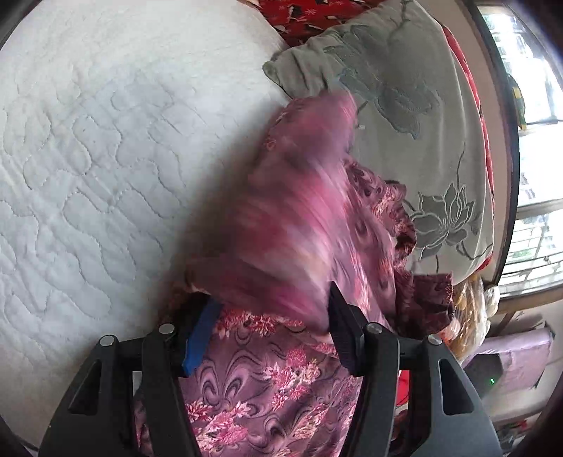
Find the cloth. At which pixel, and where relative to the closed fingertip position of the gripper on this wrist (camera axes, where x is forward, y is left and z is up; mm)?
(299, 229), offset (-38, -11, 36)

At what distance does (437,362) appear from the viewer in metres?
0.050

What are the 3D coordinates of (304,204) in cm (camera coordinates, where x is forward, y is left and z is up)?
(9.8, -1.4, 1.3)

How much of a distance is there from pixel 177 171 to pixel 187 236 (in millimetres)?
34

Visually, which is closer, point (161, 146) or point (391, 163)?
point (161, 146)

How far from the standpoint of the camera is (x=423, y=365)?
2.11 inches

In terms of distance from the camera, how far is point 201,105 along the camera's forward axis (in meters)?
0.114

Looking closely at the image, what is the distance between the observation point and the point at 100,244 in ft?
0.231

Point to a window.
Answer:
(535,140)

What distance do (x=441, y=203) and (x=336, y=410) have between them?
1.018ft

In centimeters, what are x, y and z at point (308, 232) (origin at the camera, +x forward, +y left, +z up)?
(9.5, -1.5, 0.0)

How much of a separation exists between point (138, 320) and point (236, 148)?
115mm

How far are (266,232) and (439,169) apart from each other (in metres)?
0.279

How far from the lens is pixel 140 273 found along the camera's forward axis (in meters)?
0.084

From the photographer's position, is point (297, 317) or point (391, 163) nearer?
point (297, 317)

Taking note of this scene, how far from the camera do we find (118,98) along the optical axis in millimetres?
75

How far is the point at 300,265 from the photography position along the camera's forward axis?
0.290 ft

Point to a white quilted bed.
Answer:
(88,158)

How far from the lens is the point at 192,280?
8.8cm

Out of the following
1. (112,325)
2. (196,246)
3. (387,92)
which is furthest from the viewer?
(387,92)
